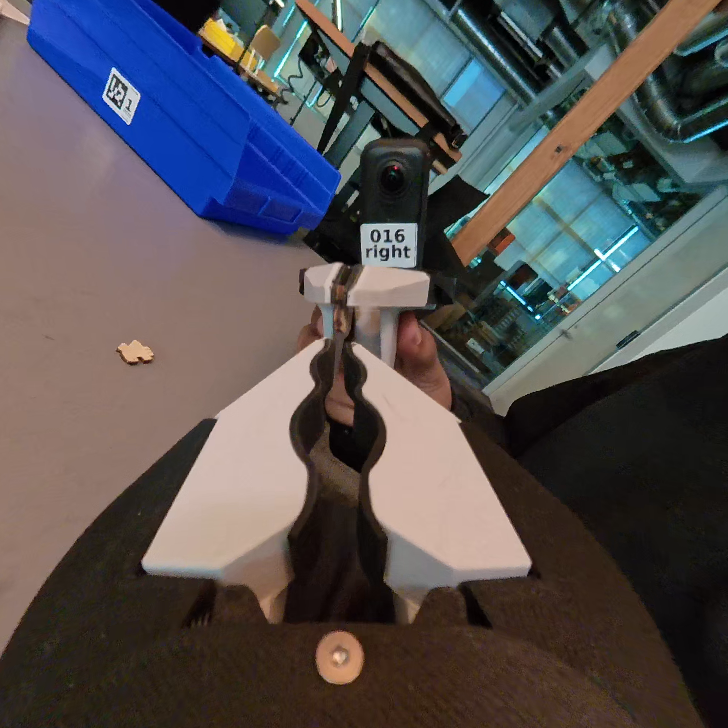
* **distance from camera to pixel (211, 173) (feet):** 1.2
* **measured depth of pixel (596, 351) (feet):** 10.8
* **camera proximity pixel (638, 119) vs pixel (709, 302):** pixel (709, 302)
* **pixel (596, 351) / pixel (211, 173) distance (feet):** 11.5
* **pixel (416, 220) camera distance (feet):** 0.9
